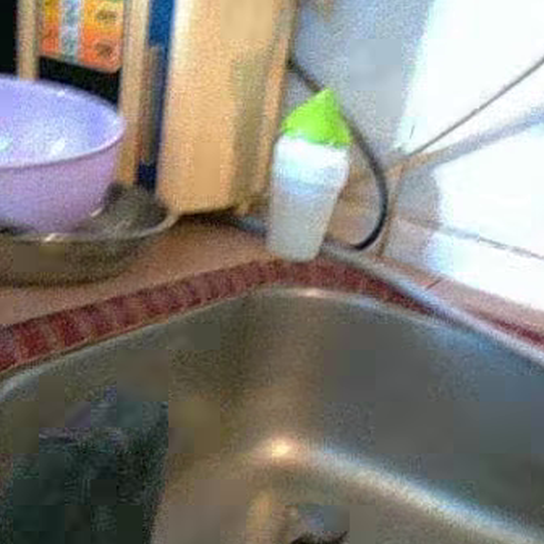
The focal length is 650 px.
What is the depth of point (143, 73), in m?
0.405
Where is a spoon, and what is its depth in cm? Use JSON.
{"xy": [314, 525], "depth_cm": 45.5}
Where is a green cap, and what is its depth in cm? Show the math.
Position in the image: (318, 123)
Edges: (290, 135), (340, 115)
Apparent size = √((340 − 290)² + (135 − 115)²) = 54 px
Physical size ≈ 3.7 cm
Depth = focal length × physical size / apparent size = 650 × 3.7 / 54 = 44.5 cm
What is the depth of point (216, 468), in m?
0.450
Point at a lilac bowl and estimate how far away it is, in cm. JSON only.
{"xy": [29, 148], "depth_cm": 36.6}
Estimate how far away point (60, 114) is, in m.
0.370
